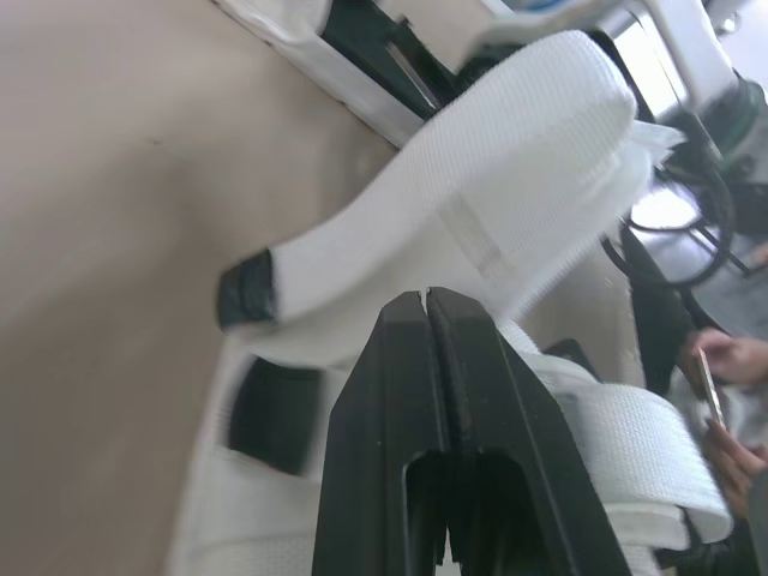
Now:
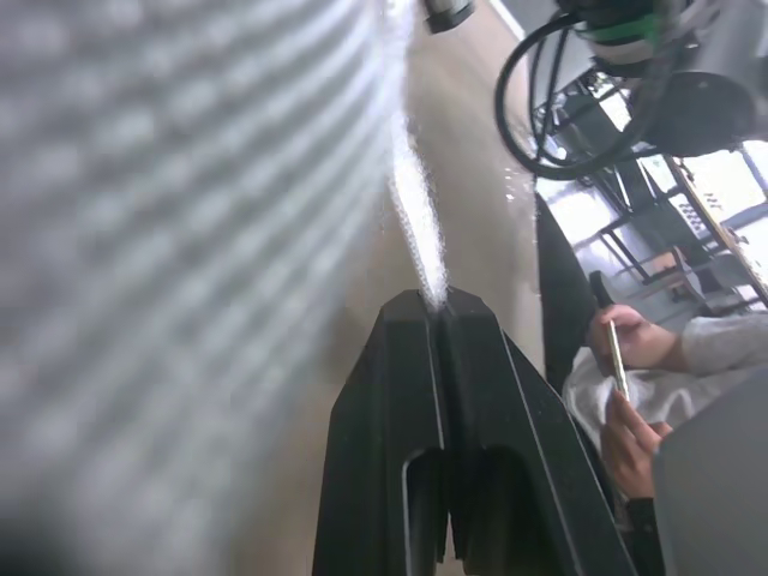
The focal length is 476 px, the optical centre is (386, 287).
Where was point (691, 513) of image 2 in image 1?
out of view
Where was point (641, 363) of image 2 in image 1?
[741, 378]
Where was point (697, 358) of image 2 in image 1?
out of view
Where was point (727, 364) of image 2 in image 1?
out of view
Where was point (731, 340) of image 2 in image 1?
out of view
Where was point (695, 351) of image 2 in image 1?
out of view
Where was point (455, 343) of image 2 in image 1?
on the gripper
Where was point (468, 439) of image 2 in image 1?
on the gripper
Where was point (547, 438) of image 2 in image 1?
on the gripper
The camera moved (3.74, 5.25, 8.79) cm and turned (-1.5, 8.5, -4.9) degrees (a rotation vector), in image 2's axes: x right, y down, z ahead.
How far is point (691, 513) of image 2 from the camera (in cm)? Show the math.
Same point in image 1: out of view, so can't triangulate
Depth ≈ 20.3 cm
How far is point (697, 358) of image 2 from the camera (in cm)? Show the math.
Same point in image 1: out of view, so can't triangulate
Depth ≈ 83.3 cm
